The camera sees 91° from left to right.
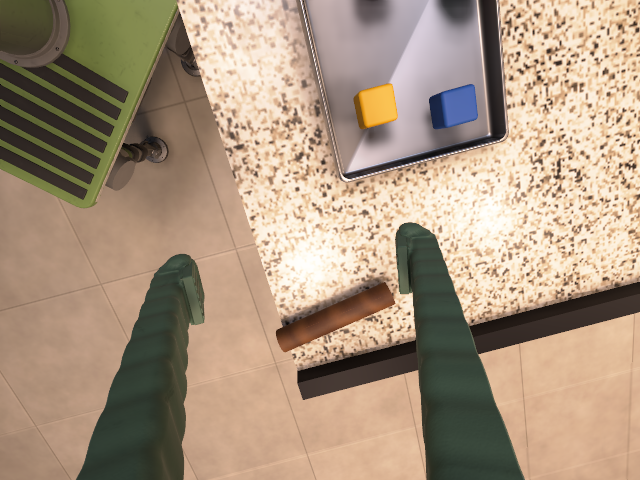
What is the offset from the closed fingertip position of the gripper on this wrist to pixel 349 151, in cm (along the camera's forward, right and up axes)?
(14.2, 5.0, 12.3)

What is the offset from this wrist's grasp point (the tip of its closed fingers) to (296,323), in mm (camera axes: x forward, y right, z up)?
(185, -16, -93)

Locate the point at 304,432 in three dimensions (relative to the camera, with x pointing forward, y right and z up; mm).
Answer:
(1646, -81, -1008)

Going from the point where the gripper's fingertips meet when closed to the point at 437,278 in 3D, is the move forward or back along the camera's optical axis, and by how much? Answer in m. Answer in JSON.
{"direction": "back", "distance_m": 0.086}

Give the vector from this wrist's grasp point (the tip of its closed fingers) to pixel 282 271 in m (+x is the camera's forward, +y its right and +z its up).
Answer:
(0.182, -0.034, -0.024)

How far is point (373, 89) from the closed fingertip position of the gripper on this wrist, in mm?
189

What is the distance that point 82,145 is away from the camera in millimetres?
726

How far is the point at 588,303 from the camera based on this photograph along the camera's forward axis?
1.446ft

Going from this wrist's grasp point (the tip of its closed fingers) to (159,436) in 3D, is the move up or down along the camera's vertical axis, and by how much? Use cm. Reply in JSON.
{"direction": "down", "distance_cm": 3.5}

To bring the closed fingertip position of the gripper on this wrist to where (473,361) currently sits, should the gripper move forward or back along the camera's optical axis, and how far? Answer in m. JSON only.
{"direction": "back", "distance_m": 0.142}

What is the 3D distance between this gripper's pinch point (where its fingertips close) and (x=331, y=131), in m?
0.18

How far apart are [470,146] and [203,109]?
110.6 cm

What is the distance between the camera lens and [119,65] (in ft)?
2.26

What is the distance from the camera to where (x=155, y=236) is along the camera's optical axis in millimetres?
1312

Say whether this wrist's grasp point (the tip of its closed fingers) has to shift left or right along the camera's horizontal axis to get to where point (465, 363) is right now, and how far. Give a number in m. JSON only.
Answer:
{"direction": "right", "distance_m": 0.057}

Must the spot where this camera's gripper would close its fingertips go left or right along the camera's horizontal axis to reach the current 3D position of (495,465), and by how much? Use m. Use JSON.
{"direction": "right", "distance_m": 0.050}

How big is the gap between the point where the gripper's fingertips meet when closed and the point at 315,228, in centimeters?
17.3

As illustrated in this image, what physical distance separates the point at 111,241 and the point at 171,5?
98.3cm

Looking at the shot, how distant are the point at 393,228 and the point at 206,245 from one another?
1.09 m

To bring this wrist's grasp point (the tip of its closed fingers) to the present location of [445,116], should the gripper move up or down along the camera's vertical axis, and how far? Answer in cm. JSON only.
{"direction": "up", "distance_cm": 14.1}
